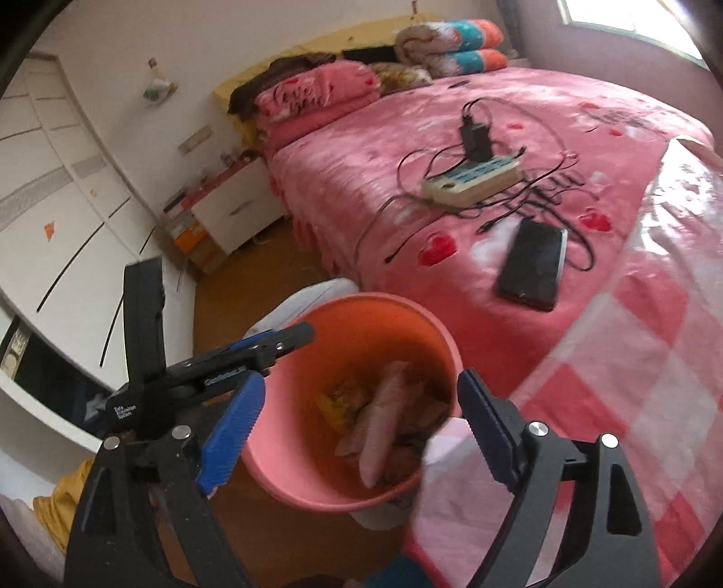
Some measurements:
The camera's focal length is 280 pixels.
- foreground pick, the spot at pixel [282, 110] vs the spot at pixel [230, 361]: spot at pixel [230, 361]
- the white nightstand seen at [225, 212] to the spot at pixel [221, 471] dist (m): 1.639
